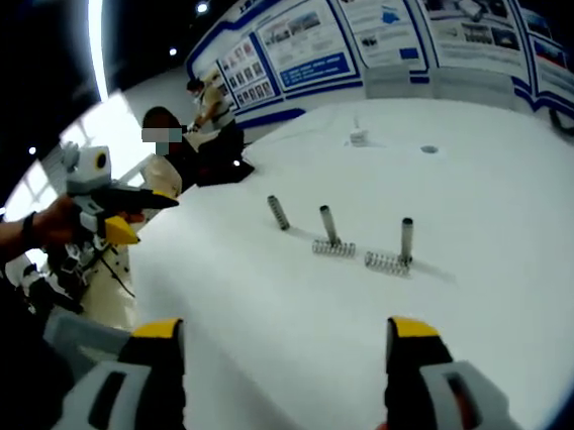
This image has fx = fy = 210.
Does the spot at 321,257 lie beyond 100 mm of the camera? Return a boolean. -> true
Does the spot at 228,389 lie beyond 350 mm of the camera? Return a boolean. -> false
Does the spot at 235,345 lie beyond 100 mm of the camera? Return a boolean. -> true
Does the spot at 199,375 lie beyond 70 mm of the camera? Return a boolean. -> true
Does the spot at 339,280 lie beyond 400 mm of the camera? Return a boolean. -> false
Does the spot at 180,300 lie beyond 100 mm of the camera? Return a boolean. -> true
